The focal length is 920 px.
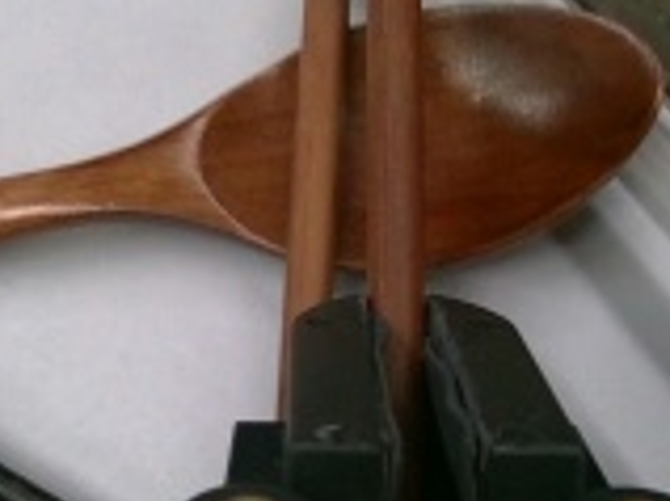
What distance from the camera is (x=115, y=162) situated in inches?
5.26

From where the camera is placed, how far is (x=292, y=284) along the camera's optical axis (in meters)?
0.104

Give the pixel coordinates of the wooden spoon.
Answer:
(436,141)

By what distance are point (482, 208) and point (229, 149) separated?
0.038m

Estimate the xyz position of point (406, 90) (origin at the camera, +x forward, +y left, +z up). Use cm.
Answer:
(10.9, -0.8, 1.9)

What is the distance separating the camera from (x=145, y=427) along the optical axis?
125 mm

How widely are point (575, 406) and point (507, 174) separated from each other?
0.034 metres

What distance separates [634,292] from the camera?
136 mm

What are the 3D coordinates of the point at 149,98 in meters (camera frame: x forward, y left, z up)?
(0.151, 0.031, 0.025)

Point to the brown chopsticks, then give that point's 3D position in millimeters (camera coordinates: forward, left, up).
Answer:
(398, 56), at (111, -7, 23)

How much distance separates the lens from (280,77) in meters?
0.136

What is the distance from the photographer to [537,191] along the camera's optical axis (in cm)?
13.0

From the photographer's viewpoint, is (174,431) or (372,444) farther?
(174,431)

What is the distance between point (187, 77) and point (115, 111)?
1.3 cm

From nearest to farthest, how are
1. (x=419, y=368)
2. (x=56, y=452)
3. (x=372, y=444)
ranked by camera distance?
(x=372, y=444) → (x=419, y=368) → (x=56, y=452)

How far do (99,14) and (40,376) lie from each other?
0.067 metres

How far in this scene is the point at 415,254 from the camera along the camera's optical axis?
0.099 meters

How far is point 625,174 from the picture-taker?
0.476 ft

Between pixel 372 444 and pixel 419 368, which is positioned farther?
pixel 419 368
